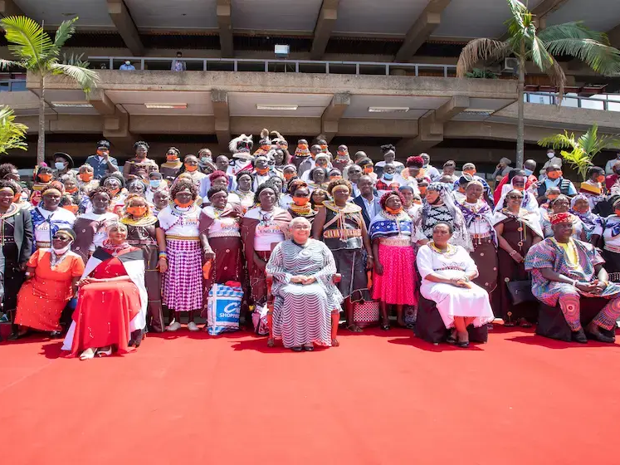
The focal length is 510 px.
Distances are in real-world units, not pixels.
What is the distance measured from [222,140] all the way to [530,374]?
14358 millimetres

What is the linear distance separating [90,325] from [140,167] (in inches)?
198

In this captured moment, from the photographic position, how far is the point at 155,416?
116 inches

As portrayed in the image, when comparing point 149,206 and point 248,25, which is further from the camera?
point 248,25

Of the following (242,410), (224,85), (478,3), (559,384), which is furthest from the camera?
(478,3)

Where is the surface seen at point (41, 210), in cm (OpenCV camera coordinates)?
(-297, -24, 553)

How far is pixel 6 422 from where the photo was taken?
2.84 meters

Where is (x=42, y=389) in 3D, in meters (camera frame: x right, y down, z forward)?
(-1.84, 1.08, 3.43)

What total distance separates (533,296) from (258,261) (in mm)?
3121

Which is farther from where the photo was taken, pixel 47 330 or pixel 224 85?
pixel 224 85

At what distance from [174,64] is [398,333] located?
11708 millimetres

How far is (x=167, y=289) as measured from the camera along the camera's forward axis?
5.36 meters

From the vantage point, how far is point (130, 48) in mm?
18477

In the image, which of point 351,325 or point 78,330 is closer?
point 78,330

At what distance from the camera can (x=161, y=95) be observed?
1433cm

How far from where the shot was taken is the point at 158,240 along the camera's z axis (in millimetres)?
5363

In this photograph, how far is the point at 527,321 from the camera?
5993mm

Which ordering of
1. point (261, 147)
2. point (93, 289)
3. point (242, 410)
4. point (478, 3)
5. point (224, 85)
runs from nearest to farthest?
point (242, 410) → point (93, 289) → point (261, 147) → point (224, 85) → point (478, 3)

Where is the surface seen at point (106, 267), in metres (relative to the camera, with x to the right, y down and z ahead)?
(-1.93, 0.33, 4.75)

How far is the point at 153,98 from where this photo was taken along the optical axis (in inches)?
573

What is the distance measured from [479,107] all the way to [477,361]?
13.0m

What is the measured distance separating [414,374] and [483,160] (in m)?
18.3

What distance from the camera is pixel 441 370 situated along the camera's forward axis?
13.2ft
